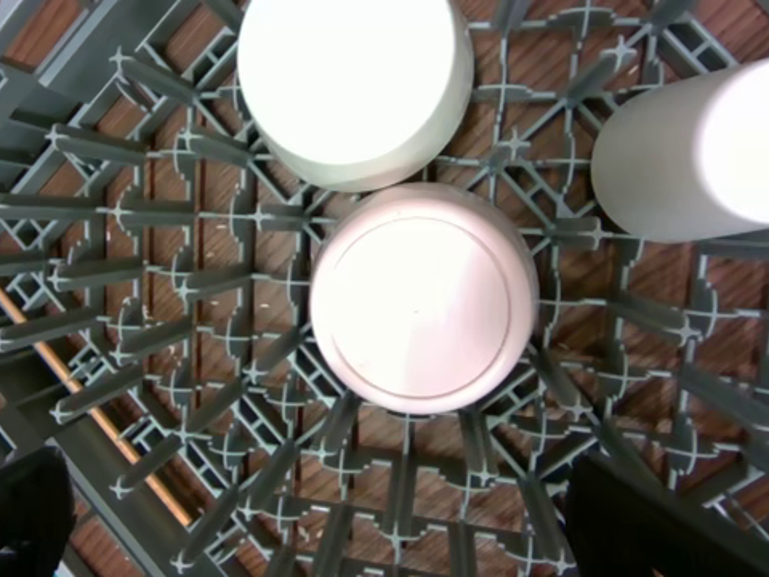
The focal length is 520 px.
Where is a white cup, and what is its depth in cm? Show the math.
Pixel: (356, 66)
Endpoints: (244, 96), (468, 96)
Size in pixels = 468 - 244 = 224 px
Real size: about 10.6 cm
Distance from the camera = focal length * real size / size in pixels = 520 * 10.6 / 224 = 24.6 cm
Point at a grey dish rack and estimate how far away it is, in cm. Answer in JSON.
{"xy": [164, 306], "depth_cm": 36.0}
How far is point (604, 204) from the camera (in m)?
0.258
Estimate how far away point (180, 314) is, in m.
0.358
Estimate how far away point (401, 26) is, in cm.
22.2
